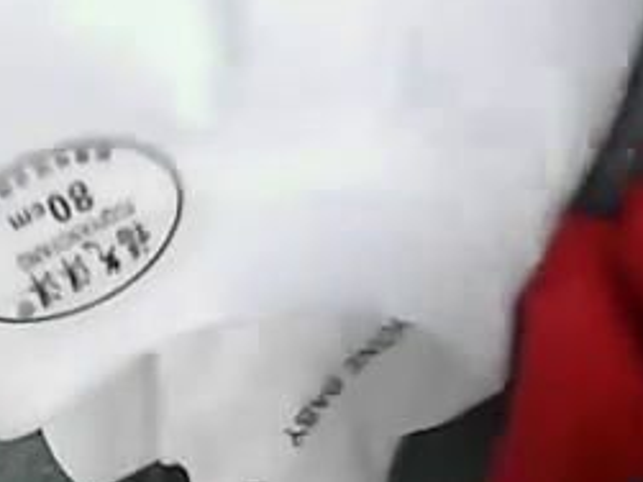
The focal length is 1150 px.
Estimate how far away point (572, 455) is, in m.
0.164
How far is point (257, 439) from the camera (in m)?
0.183
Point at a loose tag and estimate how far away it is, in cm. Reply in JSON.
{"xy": [272, 470], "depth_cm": 18.2}
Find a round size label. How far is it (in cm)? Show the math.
Position in the image: (65, 229)
Opposite edges: (25, 158), (98, 302)
Span in the image = √((98 - 25)² + (302 - 158)²) = 161 px
True span ≈ 2.5 cm
Distance = focal length × true span / span in the image = 1150 × 2.5 / 161 = 17.9 cm
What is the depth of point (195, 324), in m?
0.185
